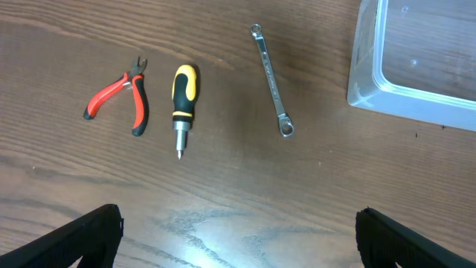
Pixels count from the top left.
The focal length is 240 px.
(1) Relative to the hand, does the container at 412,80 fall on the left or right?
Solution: Right
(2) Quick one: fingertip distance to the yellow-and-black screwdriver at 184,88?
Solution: Roughly 23.7 cm
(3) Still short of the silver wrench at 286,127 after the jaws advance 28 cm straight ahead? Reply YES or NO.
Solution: NO
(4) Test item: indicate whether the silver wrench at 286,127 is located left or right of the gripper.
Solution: Right
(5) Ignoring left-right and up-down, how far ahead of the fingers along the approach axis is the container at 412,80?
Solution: Roughly 25.7 cm
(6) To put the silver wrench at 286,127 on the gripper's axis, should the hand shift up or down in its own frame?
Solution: Down
